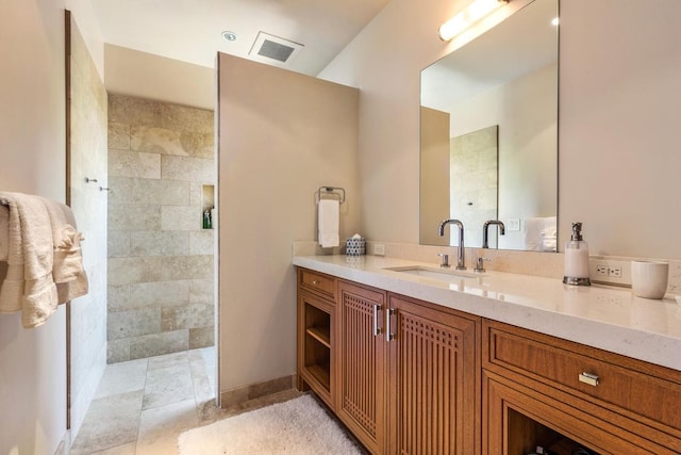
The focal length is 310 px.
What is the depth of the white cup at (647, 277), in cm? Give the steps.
Edge pixels: (648, 261), (649, 299)
Physical size ≈ 11.3 cm
Size in the image = √((649 − 648)² + (299 − 261)²) = 38 px
Depth = focal length × physical size / size in the image = 310 × 11.3 / 38 = 92.2 cm
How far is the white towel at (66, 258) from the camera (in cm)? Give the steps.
Edge pixels: (55, 201), (68, 302)
Physical size ≈ 35.5 cm
Size in the image = √((68 − 55)² + (302 − 201)²) = 102 px
Depth = focal length × physical size / size in the image = 310 × 35.5 / 102 = 107.9 cm
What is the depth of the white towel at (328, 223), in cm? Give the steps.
Edge pixels: (328, 199), (328, 247)
Physical size ≈ 36.5 cm
Size in the image = 247 − 199 = 48 px
Depth = focal length × physical size / size in the image = 310 × 36.5 / 48 = 235.7 cm
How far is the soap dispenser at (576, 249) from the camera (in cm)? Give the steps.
Edge pixels: (577, 222), (576, 285)
Physical size ≈ 23.4 cm
Size in the image = √((577 − 576)² + (285 − 222)²) = 63 px
Depth = focal length × physical size / size in the image = 310 × 23.4 / 63 = 115.1 cm
